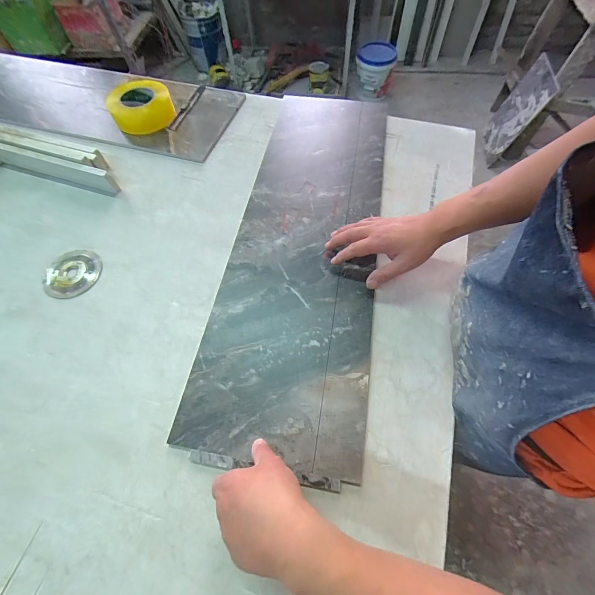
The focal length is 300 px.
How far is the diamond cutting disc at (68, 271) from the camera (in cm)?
52.2
